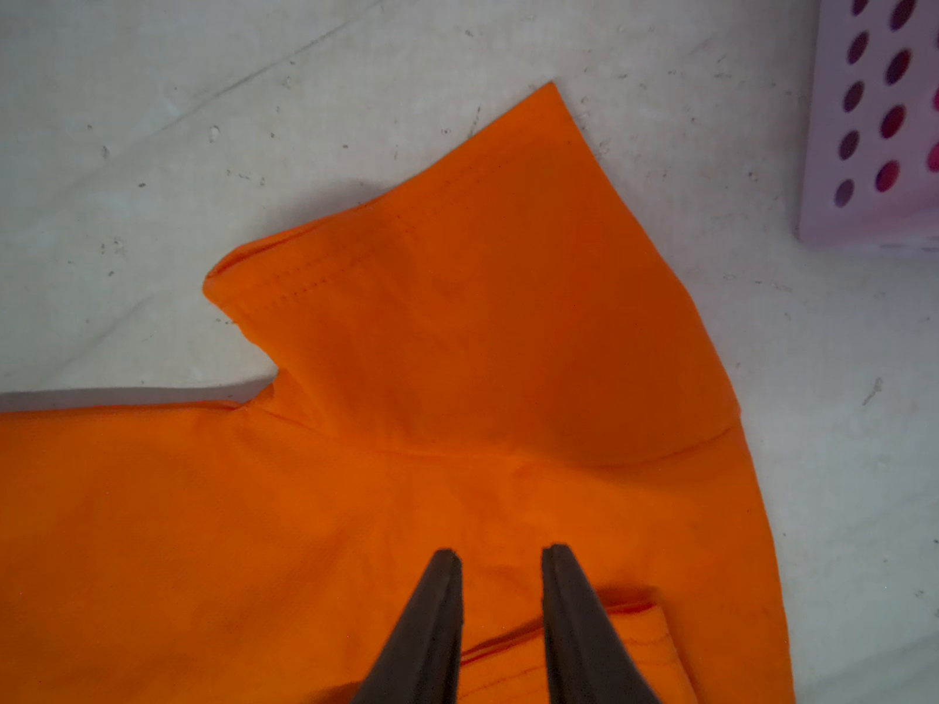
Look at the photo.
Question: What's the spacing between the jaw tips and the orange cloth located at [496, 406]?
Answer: About 2.5 inches

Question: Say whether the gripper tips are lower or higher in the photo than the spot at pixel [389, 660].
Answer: Higher

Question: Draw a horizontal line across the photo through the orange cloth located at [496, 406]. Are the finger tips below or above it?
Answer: Below

